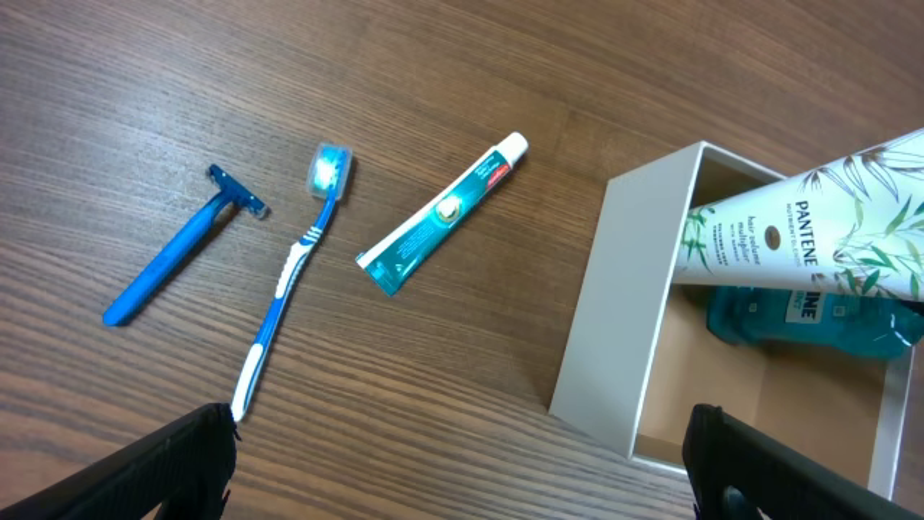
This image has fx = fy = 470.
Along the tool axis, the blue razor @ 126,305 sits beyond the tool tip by 16.3 cm.
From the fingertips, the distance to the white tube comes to 19.6 cm.
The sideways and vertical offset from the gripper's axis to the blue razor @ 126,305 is 19.8 cm to the left and 7.1 cm down.
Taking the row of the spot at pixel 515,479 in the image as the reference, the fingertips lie above it.
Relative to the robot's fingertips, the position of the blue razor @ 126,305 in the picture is higher.
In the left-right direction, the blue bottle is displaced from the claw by 23.0 cm to the right.
